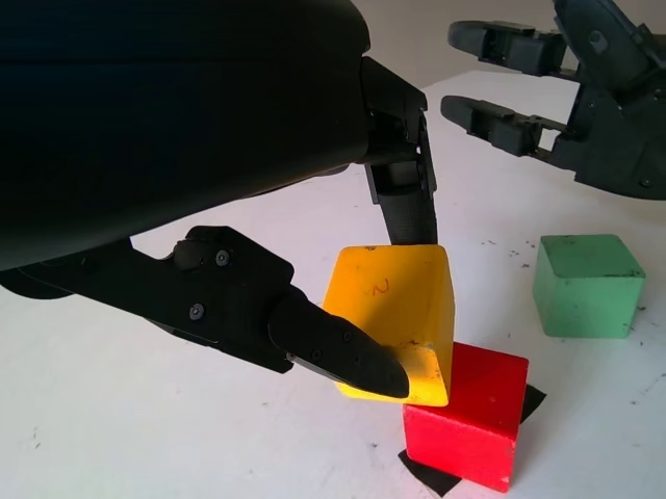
1. Where along the depth axis is point 617,343, counting from the camera?
Estimated at 24.8 centimeters.
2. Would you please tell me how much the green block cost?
I'm sorry, but I can't tell the green block's price from the photo.
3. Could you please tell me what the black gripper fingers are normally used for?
Grasping and holding objects.
4. Point 114,346 further away than point 325,401? Write 1 for yes and 0 for no.
1
5. The red block at 469,416 is how far from the camera?
Somewhere near 17.5 centimeters.
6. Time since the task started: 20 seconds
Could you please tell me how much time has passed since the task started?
20 seconds
7. Which lies at the greater depth: point 444,446 or point 632,214?
Point 632,214 sits farther back.
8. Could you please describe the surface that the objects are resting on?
It is a flat, white surface with some small dark marks and scuffs.
